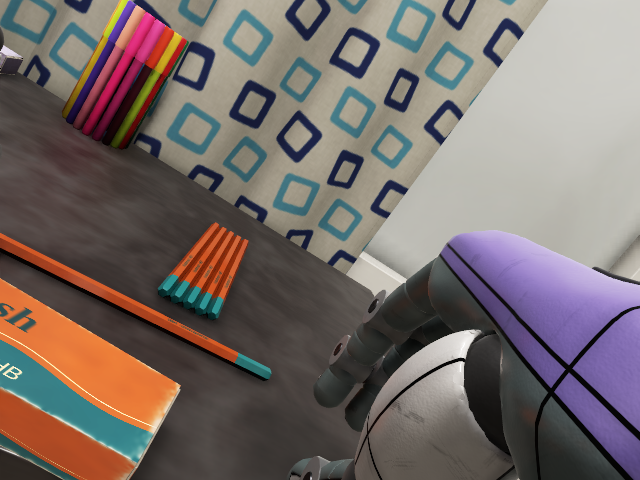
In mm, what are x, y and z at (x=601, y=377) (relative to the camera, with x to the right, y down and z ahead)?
(38, 18, 60)

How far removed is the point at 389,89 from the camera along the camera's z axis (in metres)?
0.566

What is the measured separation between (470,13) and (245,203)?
37.8cm

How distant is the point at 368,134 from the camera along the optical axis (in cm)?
59.0

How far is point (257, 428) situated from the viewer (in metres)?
0.223

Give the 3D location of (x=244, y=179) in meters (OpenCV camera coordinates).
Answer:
(-0.100, -0.080, 0.596)

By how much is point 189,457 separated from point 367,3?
1.725ft

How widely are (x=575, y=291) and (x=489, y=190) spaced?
0.688 meters

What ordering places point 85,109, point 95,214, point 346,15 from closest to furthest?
1. point 95,214
2. point 85,109
3. point 346,15

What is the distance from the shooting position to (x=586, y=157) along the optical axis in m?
0.720

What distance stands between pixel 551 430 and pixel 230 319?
261 mm

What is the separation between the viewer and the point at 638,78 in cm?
69.0

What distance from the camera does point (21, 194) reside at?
27.8 centimetres

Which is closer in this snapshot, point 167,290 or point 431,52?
point 167,290

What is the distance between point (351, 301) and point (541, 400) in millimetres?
457

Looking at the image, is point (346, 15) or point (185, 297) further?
point (346, 15)

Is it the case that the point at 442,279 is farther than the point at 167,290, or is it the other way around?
the point at 167,290

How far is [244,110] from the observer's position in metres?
0.551

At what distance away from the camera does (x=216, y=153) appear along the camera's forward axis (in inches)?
22.10

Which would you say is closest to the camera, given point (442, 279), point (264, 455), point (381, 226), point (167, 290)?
point (442, 279)

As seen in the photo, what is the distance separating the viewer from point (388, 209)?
2.090 feet

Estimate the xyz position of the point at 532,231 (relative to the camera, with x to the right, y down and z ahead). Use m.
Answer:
(0.354, -0.014, 0.749)

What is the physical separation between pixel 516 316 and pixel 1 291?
179 mm
